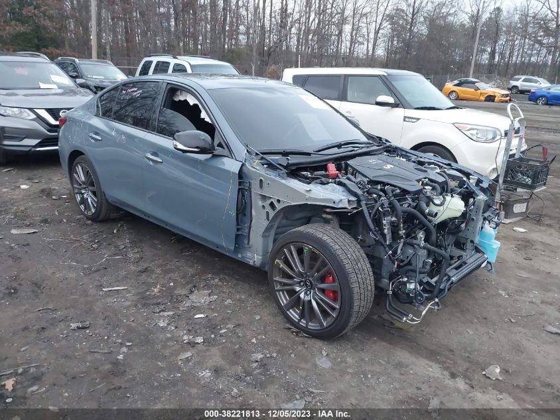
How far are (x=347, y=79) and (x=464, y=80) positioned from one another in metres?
28.3

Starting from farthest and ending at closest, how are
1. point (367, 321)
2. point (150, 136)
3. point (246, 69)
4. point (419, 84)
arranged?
point (246, 69) → point (419, 84) → point (150, 136) → point (367, 321)

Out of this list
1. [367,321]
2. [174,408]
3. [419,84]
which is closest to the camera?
[174,408]

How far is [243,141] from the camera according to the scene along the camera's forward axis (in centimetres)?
384

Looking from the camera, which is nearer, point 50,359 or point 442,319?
point 50,359

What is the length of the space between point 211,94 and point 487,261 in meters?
2.89

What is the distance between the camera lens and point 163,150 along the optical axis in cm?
424

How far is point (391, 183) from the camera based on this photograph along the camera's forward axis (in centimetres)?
348

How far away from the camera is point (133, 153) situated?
15.0 feet

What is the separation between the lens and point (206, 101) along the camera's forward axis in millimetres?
4094

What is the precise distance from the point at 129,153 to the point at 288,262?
7.13 feet

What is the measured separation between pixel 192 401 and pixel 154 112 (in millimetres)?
2860

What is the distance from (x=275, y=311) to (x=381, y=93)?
5.18 metres

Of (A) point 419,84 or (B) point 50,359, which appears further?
(A) point 419,84

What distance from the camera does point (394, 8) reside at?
5171 centimetres

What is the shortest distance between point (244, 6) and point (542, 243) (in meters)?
37.6

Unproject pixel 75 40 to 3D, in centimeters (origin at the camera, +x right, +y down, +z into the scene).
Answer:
(-1734, -1439, 3848)

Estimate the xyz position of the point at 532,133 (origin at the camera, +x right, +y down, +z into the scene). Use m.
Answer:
(8.23, -2.49, 14.80)

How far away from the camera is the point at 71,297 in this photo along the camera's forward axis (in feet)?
12.9

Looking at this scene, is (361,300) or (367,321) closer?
(361,300)

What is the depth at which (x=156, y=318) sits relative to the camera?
3.65 m

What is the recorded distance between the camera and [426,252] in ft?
11.4

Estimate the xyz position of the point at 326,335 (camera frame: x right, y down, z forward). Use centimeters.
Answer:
(34, 92, 333)
